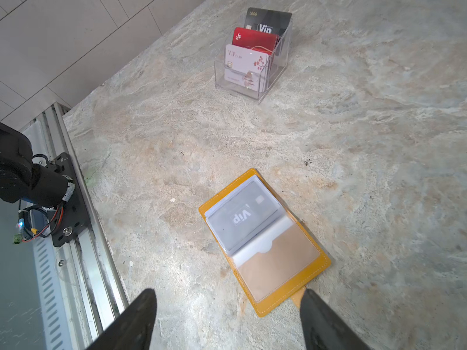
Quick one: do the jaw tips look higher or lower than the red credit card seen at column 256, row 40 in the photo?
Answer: The jaw tips are lower in the photo.
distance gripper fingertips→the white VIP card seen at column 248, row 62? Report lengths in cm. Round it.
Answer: About 36 cm.
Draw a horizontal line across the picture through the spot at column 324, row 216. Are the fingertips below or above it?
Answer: In the picture, the fingertips are below the spot at column 324, row 216.
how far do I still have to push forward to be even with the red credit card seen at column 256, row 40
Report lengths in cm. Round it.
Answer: That'd be 35 cm.
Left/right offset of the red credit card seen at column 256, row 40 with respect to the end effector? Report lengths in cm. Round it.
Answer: Probably 6 cm right.
